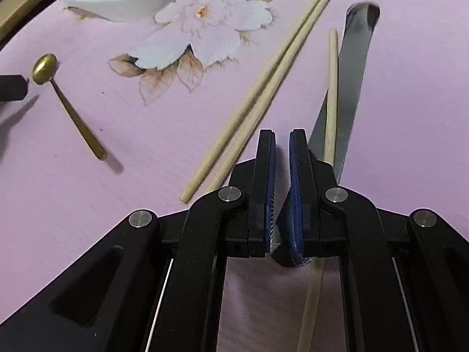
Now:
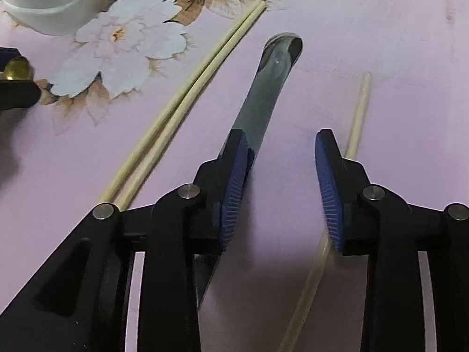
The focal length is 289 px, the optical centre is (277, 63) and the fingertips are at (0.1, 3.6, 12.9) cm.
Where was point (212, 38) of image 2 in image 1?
[296, 11]
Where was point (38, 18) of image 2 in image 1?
[111, 6]
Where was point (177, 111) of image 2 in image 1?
[275, 74]
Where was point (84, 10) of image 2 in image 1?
out of view
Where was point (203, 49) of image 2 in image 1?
[290, 20]
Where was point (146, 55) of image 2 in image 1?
[235, 28]
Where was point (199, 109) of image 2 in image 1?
[296, 69]
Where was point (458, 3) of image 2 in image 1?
out of view
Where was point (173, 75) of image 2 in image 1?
[265, 42]
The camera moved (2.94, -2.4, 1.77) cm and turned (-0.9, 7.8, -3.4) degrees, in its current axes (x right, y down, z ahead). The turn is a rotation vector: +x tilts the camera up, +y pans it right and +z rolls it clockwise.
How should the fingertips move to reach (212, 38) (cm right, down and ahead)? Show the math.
Match in image 1: (296, 11)
Lens distortion: small
With the camera's turn undone = (296, 11) rotated by (0.9, -7.8, 3.4) degrees = (260, 6)
Parallax in x = 260 - 212 = 48 px
Pixels from centre = 260 - 277 = -17 px
Depth = (focal length * move right - pixels from centre * move ahead) / parallax = (289 * 2.94 - (-17) * 1.77) / 48 = (849.66 - (-30.09)) / 48 = 879.75 / 48 = 18.3 cm
Right of the camera = (x - centre x) * depth / focal length = (212 - 277) * 18.3 / 289 = -4.1 cm
Down from the camera = (y - centre y) * depth / focal length = (38 - 63) * 18.3 / 289 = -1.6 cm
Offset = (right, down, depth) - fingertips = (-4.1, -1.6, 18.3) - (0.1, 3.6, 12.9) = (-4.2, -5.2, 5.4) cm
Between the fingers? no
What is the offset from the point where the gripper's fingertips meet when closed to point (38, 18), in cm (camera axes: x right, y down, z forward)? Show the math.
Match in image 1: (111, 6)
Lens distortion: large, but it has little effect on this depth
With the camera's turn undone = (111, 6) rotated by (0.9, -7.8, 3.4) degrees = (57, -16)
Parallax in y = -16 - 18 = -34 px
Pixels from centre = -16 - 63 = -79 px
Depth = (focal length * move down - pixels from centre * move ahead) / parallax = (289 * (-2.4) - (-79) * 1.77) / (-34) = (-693.6 - (-139.83)) / (-34) = -553.77 / (-34) = 16.3 cm
Right of the camera: about -18.4 cm
Down from the camera: about -3.4 cm
Offset = (right, down, depth) - fingertips = (-18.4, -3.4, 16.3) - (0.1, 3.6, 12.9) = (-18.5, -7.0, 3.4) cm
Between the fingers? no
